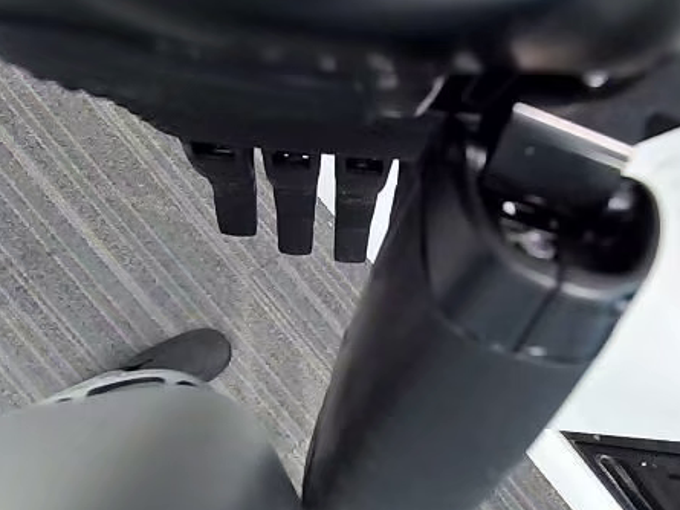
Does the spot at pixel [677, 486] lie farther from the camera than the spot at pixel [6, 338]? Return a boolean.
false
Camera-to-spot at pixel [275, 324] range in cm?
63.8 centimeters
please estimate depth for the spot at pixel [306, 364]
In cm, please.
63.9 centimeters
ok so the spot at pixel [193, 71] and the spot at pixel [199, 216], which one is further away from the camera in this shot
the spot at pixel [199, 216]
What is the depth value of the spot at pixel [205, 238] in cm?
63.4 centimeters
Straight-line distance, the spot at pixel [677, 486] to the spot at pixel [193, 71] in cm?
61.7 centimeters
